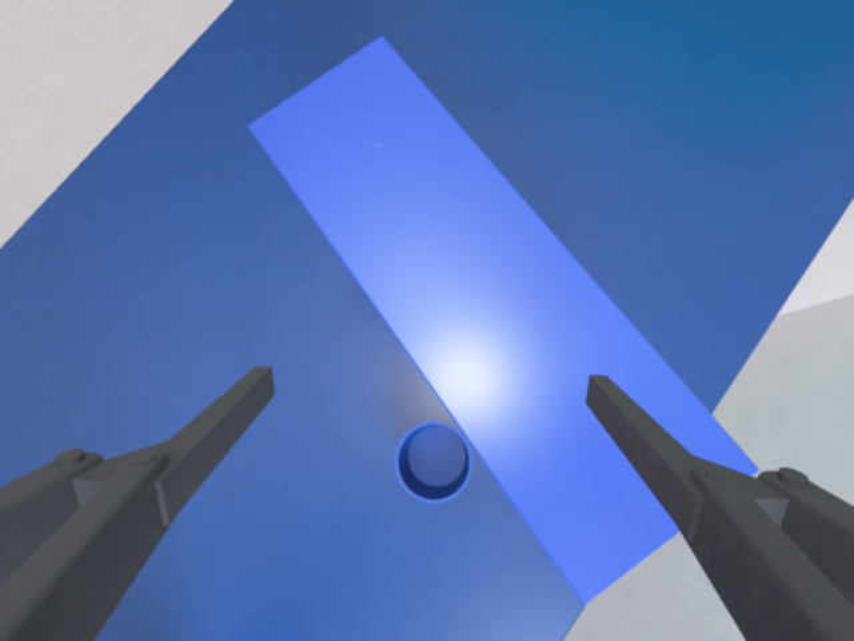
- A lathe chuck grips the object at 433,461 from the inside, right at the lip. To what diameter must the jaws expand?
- about 5.0 cm
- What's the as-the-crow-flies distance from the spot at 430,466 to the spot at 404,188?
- about 22.0 cm
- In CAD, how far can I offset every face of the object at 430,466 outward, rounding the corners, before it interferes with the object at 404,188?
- about 0.7 cm
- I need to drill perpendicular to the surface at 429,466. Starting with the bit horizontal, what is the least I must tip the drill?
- about 90 deg
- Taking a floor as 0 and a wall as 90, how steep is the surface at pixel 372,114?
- about 0 deg
